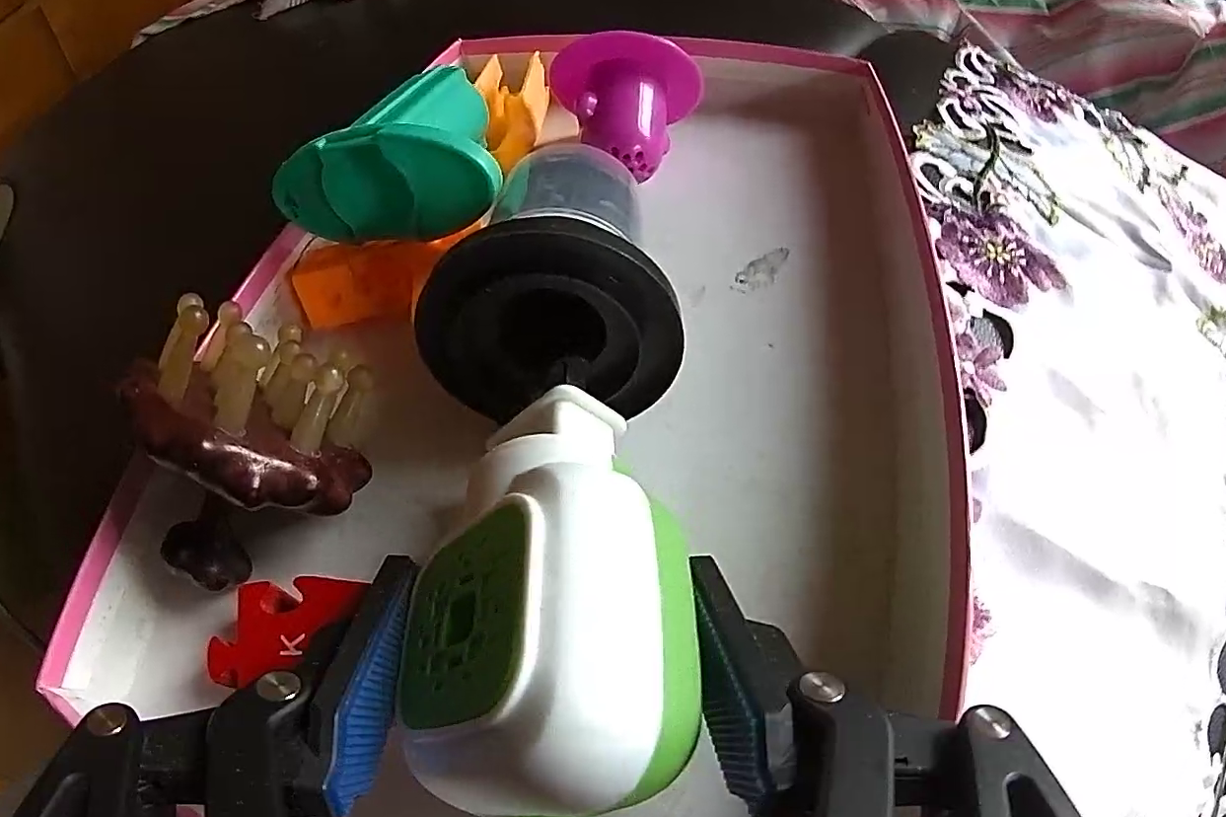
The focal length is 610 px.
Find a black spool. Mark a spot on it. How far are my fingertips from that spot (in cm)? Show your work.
Where the fingertips would meet: pixel (552, 573), depth ≈ 12.9 cm
Black spool: pixel (546, 319), depth ≈ 13.0 cm
Forward = object depth − fingertip depth = 13.0 − 12.9 = 0.1 cm
Right of the fingertips ≈ -0.1 cm
Down from the fingertips ≈ -5.5 cm
Distance = √(forward² + right² + down²) = √(0.1² + (-0.1)² + (-5.5)²) = 5.5 cm
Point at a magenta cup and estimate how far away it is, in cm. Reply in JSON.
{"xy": [626, 97], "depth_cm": 18.6}
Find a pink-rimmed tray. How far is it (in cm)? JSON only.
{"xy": [915, 268], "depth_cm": 14.1}
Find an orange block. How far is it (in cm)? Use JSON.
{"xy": [354, 284], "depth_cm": 17.2}
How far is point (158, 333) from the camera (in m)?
0.214
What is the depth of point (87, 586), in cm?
11.5
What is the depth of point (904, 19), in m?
0.386
